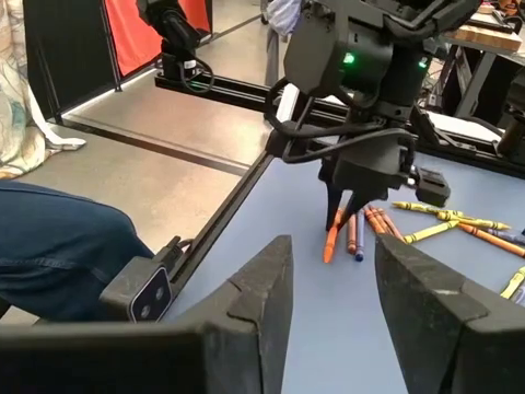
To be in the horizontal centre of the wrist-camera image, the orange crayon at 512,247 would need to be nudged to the left.
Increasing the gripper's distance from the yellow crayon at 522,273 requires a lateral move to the left.
